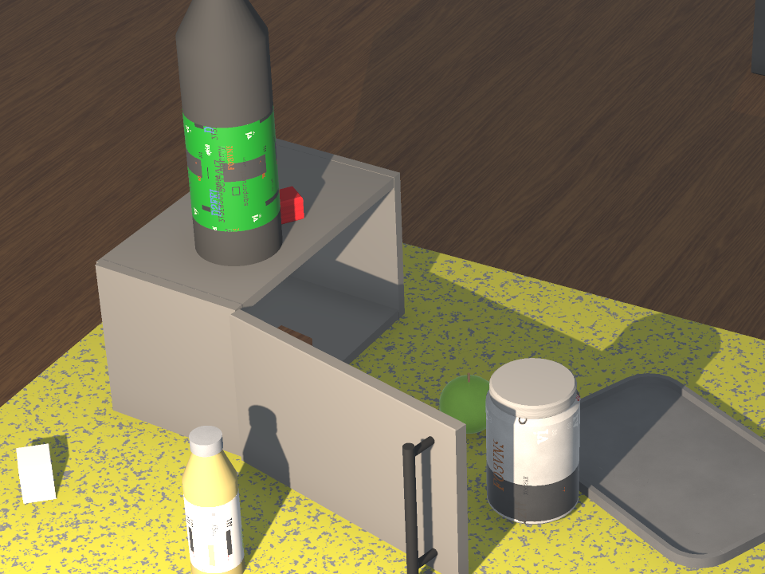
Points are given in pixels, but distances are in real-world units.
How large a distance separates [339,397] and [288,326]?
0.358 m

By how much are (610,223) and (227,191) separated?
2.060 m

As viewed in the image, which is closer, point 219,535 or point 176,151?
point 219,535

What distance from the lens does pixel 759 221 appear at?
4111mm

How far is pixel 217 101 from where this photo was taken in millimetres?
2091

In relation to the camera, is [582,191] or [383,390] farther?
[582,191]

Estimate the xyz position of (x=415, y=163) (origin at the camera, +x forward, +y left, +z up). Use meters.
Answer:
(4.340, -0.065, 0.242)

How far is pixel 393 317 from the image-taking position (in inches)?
94.88

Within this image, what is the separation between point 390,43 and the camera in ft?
15.700

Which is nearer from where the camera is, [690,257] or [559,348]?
[559,348]

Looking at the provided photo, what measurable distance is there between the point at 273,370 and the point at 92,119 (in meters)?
2.516

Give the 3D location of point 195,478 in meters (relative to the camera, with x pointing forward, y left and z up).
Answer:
(1.997, 0.168, -0.172)

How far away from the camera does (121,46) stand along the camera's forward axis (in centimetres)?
481.7

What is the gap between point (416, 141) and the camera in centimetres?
441.3

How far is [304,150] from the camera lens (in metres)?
2.382

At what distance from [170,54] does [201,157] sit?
2.684m

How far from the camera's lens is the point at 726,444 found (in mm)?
2205
